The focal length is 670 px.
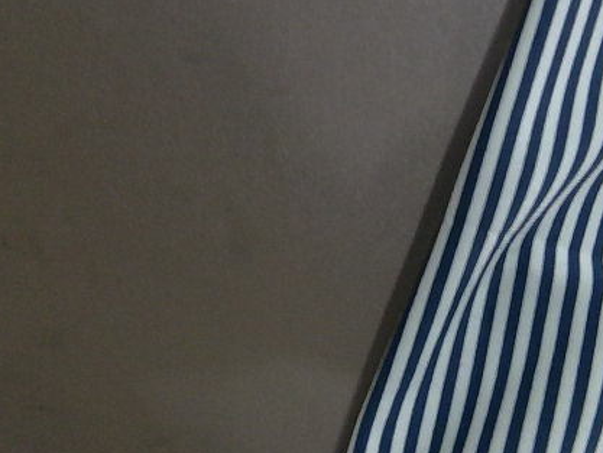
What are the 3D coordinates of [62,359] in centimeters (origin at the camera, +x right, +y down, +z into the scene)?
(-5.7, 3.2, 16.7)

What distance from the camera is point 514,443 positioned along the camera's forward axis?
173mm

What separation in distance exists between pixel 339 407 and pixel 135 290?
5.9 centimetres

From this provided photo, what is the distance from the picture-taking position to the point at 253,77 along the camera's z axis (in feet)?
0.539

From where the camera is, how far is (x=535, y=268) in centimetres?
17.2

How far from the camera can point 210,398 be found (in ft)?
0.563

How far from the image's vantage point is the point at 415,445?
17.5cm

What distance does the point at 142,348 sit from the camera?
0.553 feet

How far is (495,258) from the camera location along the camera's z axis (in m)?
0.172

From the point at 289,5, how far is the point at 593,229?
9.8cm

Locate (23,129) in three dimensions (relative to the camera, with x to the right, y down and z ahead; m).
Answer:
(-0.064, -0.022, 0.161)

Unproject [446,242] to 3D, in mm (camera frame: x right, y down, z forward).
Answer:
(37, 4, 170)

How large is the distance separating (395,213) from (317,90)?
0.037 meters

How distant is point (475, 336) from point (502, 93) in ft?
0.208

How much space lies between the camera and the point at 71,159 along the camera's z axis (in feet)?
0.532

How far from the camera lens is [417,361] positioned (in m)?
0.173

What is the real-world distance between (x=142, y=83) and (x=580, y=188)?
0.114 m

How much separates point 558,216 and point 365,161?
0.053 meters
